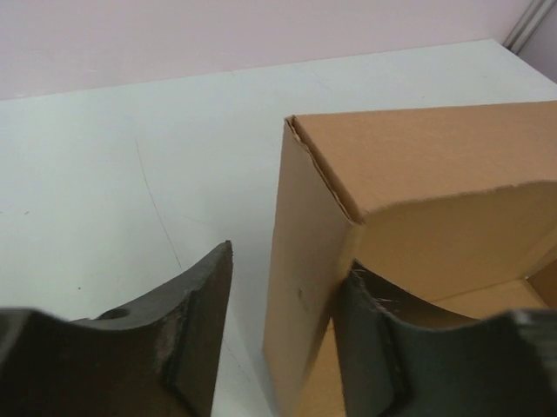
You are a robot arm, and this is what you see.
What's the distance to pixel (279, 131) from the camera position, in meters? Along the camera's viewing axis, pixel (279, 131) is 0.387 m out.
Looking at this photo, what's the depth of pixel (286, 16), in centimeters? From the lens, pixel (286, 16) is about 41.5 cm away.
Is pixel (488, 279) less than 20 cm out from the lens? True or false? false
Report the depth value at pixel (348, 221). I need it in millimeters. The z-distance from the camera to pixel (348, 221) is 96 mm.
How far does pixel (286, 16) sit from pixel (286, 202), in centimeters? Pixel (286, 202) and pixel (286, 16) are 36.4 cm apart.
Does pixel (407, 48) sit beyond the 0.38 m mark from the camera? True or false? true
